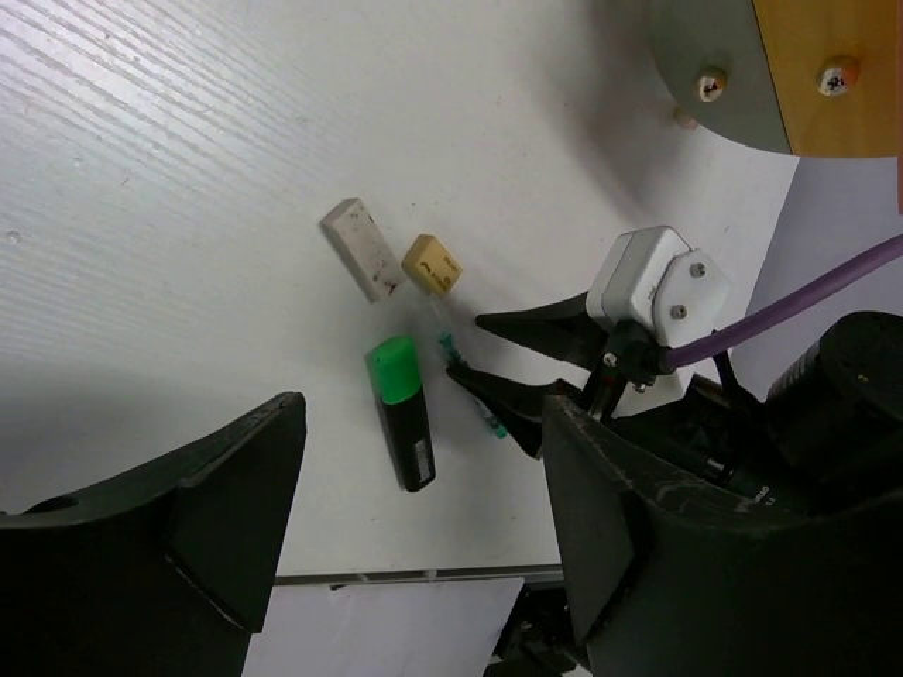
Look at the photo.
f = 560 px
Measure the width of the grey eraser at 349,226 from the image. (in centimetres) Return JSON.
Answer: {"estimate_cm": 2.3}
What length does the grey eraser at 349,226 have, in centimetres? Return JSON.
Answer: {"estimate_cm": 5.5}
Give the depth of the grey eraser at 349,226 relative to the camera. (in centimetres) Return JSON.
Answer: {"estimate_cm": 27.2}
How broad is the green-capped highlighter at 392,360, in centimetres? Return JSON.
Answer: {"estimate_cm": 2.7}
